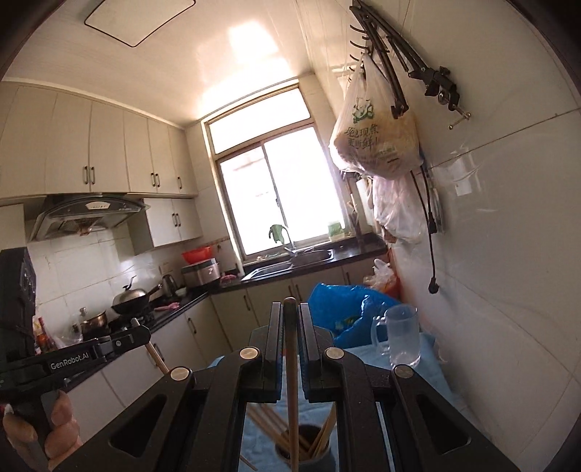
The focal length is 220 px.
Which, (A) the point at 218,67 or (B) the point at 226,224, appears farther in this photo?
(B) the point at 226,224

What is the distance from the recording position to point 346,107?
49.9cm

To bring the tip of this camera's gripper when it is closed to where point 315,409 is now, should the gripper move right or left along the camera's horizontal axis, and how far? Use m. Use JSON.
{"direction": "right", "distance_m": 0.065}

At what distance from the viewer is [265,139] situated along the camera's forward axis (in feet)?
6.876

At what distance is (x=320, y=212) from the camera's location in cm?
211.3

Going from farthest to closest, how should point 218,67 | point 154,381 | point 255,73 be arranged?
point 255,73
point 218,67
point 154,381

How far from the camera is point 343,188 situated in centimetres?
192.8

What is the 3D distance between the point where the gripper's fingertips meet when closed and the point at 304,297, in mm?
1508

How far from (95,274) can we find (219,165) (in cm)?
169.0

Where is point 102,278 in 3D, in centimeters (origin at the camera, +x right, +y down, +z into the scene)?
(-142.2, 21.1, 127.7)

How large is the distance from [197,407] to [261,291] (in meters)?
1.631

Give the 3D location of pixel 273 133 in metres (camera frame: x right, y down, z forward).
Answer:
(-0.134, -1.213, 2.064)

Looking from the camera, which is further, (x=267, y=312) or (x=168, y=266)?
(x=168, y=266)

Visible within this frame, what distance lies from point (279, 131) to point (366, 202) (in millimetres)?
1185

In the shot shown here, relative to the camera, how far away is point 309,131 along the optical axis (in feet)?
6.539

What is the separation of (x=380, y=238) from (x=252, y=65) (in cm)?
190.2

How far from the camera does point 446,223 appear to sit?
0.462m

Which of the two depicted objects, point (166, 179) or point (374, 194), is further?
point (166, 179)

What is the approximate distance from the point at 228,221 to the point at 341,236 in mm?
1151

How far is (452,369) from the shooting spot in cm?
49.6

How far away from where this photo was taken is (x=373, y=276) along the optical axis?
51.06 inches

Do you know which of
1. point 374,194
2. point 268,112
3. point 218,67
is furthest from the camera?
point 268,112

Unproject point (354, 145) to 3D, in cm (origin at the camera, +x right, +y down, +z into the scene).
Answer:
(17.2, -26.7, 49.7)

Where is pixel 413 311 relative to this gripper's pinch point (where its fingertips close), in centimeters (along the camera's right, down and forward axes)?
(28.5, 9.8, 30.1)

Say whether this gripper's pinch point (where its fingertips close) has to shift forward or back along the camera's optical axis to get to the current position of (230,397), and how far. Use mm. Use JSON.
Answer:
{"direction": "back", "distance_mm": 73}

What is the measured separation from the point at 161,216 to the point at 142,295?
79.2 centimetres

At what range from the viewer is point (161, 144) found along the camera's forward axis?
1738 millimetres
